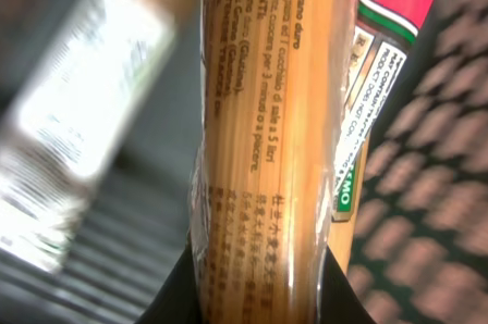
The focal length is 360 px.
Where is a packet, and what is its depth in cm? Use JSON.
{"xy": [20, 203], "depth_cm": 22.2}
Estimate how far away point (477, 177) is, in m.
0.18
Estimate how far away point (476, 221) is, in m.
0.17
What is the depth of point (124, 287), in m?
0.27
